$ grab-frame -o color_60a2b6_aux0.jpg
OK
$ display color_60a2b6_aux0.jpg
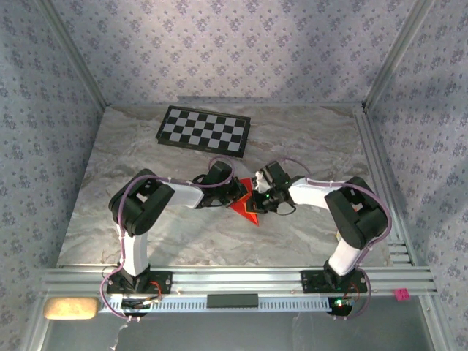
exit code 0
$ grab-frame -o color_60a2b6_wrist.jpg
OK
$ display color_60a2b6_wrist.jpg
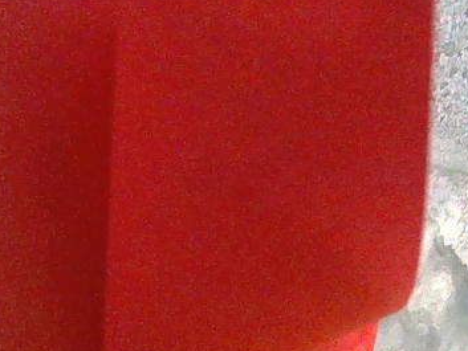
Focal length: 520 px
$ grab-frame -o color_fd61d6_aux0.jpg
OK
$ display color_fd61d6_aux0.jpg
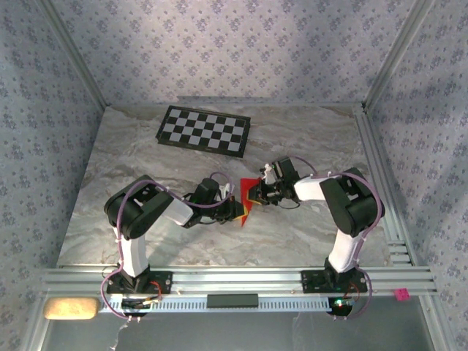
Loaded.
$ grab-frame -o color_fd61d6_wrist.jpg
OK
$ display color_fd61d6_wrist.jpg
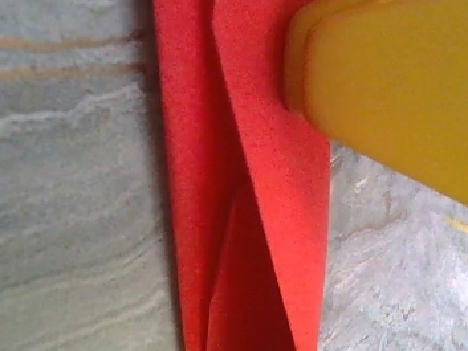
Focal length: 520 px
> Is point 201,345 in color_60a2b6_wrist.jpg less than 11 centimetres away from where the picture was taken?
yes
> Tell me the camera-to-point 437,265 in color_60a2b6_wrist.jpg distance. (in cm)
About 12.2 centimetres from the camera.
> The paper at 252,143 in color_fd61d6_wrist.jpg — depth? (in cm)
Its depth is about 7.1 centimetres.
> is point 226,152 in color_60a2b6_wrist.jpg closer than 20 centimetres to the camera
yes
